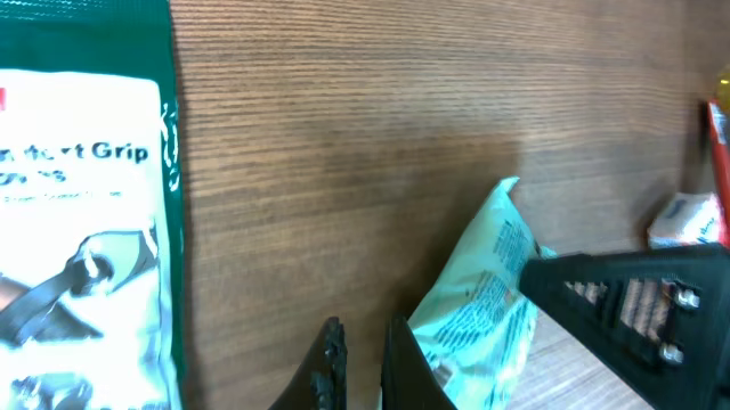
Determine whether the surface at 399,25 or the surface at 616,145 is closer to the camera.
the surface at 399,25
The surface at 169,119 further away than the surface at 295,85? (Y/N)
N
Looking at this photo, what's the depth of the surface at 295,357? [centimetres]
16.3 cm
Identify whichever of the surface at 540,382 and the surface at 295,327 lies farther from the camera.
the surface at 540,382
